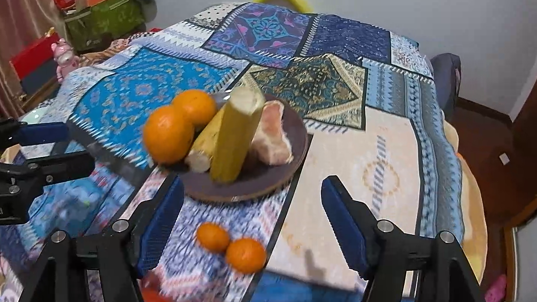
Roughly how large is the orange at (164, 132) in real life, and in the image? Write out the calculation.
True size ~ 6.0 cm
Edge pixels: (151, 114), (184, 157)
Size in pixels = sqrt((184 - 151)**2 + (157 - 114)**2) = 54 px
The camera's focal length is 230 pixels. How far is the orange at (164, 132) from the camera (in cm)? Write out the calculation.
Distance = focal length * true size / size in pixels = 230 * 6.0 / 54 = 25.6 cm
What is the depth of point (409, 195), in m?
0.23
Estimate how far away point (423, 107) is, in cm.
35.4
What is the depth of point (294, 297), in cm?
16.7
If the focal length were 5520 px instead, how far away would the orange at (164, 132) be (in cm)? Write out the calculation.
Distance = focal length * true size / size in pixels = 5520 * 6.0 / 54 = 613.3 cm
